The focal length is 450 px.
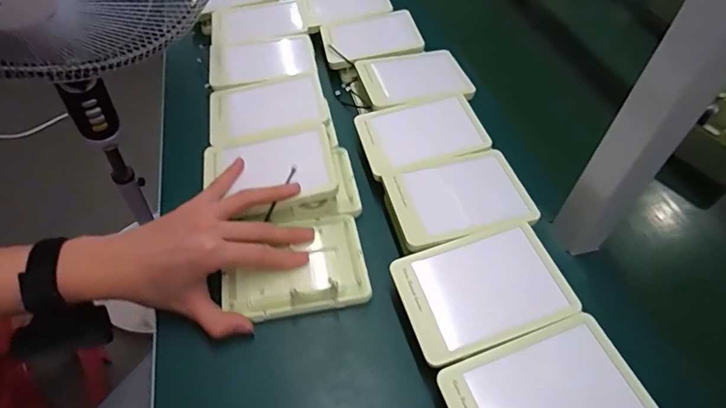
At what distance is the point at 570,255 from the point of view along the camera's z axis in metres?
0.46

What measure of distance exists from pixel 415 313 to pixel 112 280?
0.25 m

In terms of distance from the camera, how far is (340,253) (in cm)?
43.3

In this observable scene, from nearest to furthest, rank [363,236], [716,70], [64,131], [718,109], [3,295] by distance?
[716,70]
[3,295]
[363,236]
[718,109]
[64,131]

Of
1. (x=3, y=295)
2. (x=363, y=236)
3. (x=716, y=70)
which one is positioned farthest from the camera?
(x=363, y=236)

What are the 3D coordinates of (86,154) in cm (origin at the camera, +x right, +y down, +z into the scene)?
(-93.7, -16.7, 151.7)

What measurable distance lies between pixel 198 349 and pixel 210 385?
33 mm

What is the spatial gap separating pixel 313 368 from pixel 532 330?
0.18 m

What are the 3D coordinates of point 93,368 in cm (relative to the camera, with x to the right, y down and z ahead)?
(-59.2, 36.0, 98.2)

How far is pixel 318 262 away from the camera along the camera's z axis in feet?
1.40

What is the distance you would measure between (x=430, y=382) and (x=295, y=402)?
11.2cm

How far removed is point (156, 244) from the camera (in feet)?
1.23

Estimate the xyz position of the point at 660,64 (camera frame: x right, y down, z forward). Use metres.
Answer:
(0.214, -0.101, 0.322)

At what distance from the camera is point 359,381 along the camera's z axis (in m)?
0.38

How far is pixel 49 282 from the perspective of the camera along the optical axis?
0.35 m

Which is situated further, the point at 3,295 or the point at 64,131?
the point at 64,131

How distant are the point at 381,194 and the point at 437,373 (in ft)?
0.68

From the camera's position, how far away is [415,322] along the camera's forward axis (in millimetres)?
375

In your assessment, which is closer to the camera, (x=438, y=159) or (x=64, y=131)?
(x=438, y=159)

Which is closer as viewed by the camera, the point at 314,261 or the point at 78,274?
the point at 78,274

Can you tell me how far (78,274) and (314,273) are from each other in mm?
192

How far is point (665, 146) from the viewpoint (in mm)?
351

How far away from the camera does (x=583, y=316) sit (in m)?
0.36
